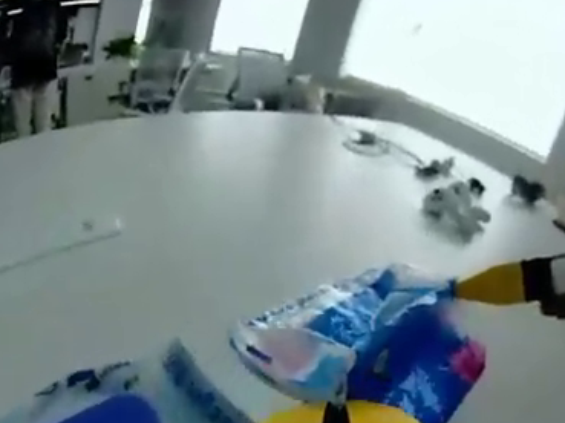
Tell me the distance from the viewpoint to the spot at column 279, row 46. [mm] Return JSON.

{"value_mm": 3120}

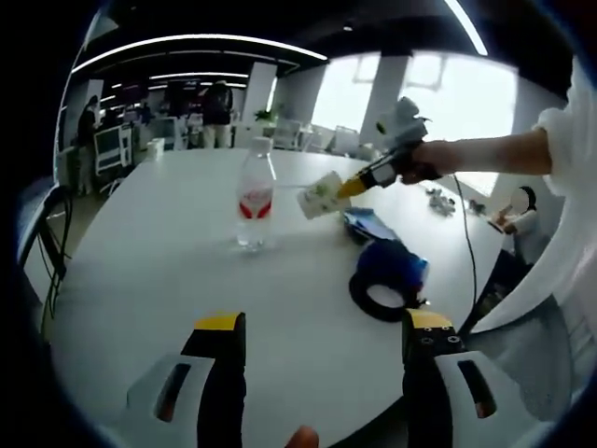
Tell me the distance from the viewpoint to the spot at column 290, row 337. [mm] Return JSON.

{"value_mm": 201}

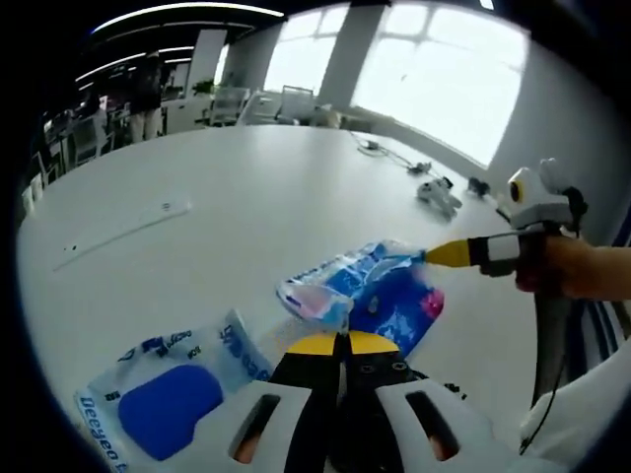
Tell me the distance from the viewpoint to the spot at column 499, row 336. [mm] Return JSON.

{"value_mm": 226}

